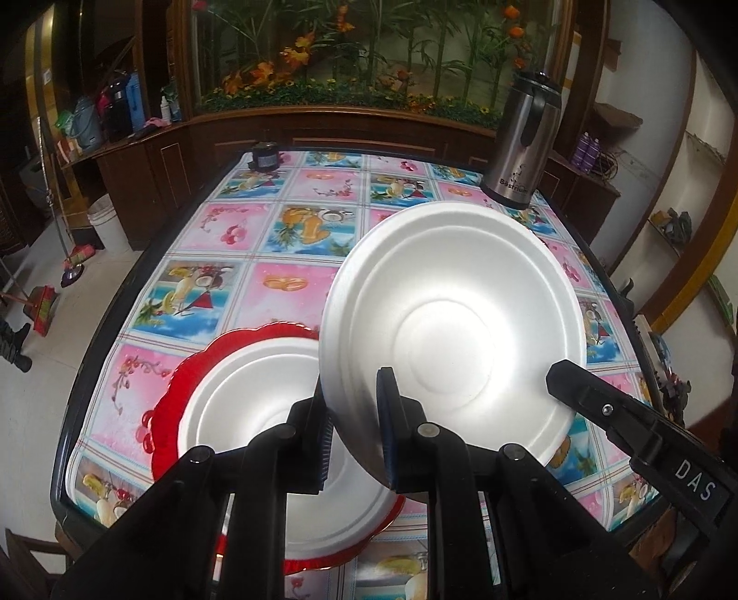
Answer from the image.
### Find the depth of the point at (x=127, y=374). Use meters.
Roughly 0.236 meters from the viewpoint.

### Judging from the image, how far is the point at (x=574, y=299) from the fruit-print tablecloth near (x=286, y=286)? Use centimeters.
It comes to 29.4 centimeters.

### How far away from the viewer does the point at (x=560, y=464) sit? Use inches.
It's 7.9 inches away.

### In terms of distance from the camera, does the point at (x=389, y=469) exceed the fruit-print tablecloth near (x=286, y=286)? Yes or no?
no

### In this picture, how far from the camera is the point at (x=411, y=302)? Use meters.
Maybe 0.142 meters.

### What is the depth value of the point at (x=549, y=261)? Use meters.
0.119 meters, roughly.

